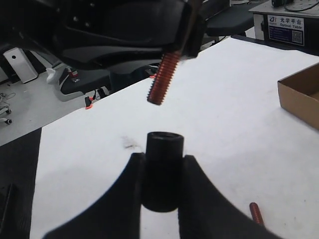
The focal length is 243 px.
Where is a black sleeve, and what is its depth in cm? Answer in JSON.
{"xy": [163, 149], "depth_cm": 10.5}
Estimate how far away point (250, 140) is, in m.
0.361
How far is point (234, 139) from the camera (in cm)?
37.5
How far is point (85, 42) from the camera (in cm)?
13.3
